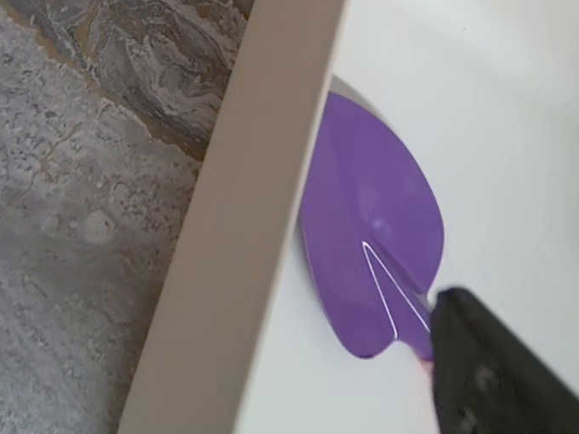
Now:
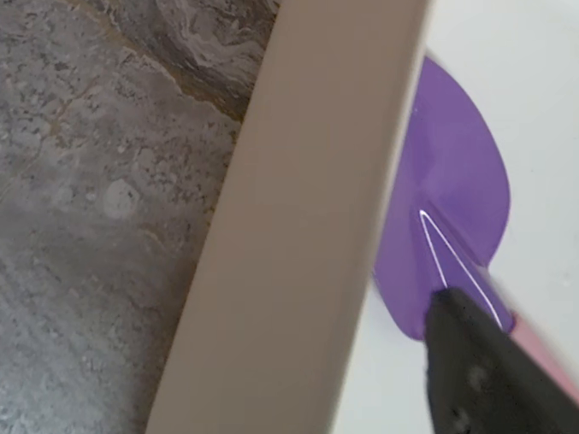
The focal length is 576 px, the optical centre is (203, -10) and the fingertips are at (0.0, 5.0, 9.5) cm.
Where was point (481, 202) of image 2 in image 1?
[417, 237]
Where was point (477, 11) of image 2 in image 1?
[409, 67]
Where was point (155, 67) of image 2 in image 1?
[128, 115]
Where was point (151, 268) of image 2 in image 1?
[124, 288]
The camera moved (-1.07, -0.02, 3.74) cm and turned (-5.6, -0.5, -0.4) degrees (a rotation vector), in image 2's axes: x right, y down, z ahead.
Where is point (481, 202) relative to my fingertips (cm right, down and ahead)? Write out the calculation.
Match in image 1: (417, 237)
Lens distortion: small
Corrected for the turn = (417, 237) rotated by (5.6, 0.5, 0.4) degrees = (413, 175)
Parallax in x = 413 - 481 = -68 px
Pixels from centre = 413 - 203 = 210 px
Depth = (focal length × move right - pixels from centre × move ahead) / parallax = (576 × (-1.07) - 210 × 3.74) / (-68) = (-616.32 - 785.4) / (-68) = -1401.72 / (-68) = 20.6 cm
Right of the camera ≈ 10.0 cm
Down from the camera ≈ 7.1 cm
From the fingertips = (right, down, depth) - fingertips = (10.0, 7.1, 20.6) - (0.0, 5.0, 9.5) = (10.0, 2.1, 11.1) cm
Between the fingers? no
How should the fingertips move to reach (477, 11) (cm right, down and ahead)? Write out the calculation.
Match in image 1: (409, 67)
Lens distortion: small
Corrected for the turn = (409, 67) rotated by (5.6, 0.5, 0.4) degrees = (413, 12)
Parallax in x = 413 - 477 = -64 px
Pixels from centre = 413 - 203 = 210 px
Depth = (focal length × move right - pixels from centre × move ahead) / parallax = (576 × (-1.07) - 210 × 3.74) / (-64) = (-616.32 - 785.4) / (-64) = -1401.72 / (-64) = 21.9 cm
Right of the camera = (x - centre x) × depth / focal length = (477 - 203) × 21.9 / 576 = 10.4 cm
Down from the camera = (y - centre y) × depth / focal length = (11 - (-10)) × 21.9 / 576 = 0.8 cm
From the fingertips = (right, down, depth) - fingertips = (10.4, 0.8, 21.9) - (0.0, 5.0, 9.5) = (10.4, -4.2, 12.4) cm
Between the fingers? no
